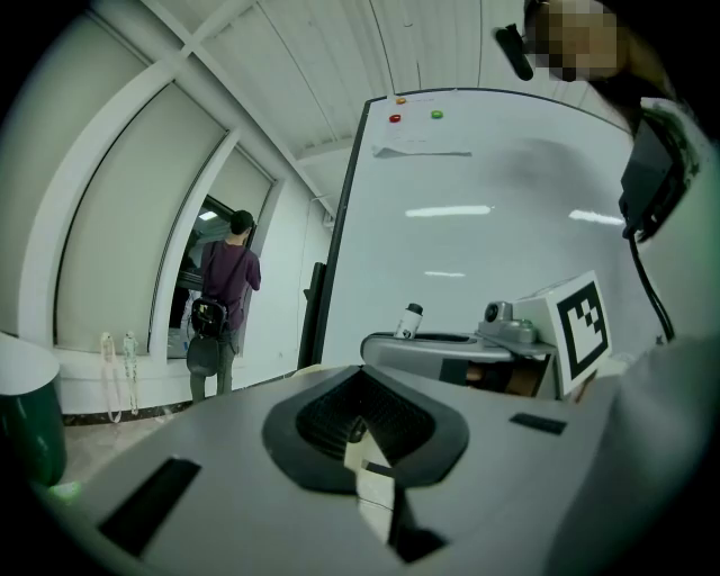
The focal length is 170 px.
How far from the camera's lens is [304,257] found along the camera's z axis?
7.476 feet

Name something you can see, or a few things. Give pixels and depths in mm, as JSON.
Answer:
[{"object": "held marker", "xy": [408, 321], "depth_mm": 127}]

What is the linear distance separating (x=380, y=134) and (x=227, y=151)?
1627 millimetres

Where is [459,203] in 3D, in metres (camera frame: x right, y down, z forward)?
(0.154, -0.130, 0.228)

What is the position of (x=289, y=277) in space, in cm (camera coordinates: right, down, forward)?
(-90.3, -11.0, 206.0)

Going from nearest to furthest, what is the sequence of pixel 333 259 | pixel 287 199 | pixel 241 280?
1. pixel 333 259
2. pixel 241 280
3. pixel 287 199

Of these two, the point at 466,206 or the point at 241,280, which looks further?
the point at 241,280

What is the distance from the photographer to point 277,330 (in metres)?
1.940

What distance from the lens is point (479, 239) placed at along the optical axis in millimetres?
208

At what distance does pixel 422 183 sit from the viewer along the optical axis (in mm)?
257

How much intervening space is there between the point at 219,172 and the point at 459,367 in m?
2.047

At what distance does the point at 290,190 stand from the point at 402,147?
80.30 inches

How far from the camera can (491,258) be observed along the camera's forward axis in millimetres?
198

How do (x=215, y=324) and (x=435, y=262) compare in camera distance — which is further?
(x=215, y=324)

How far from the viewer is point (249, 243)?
5.450 feet

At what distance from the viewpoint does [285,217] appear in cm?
185.6

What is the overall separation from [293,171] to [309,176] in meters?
0.232

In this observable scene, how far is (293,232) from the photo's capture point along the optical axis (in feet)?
6.609
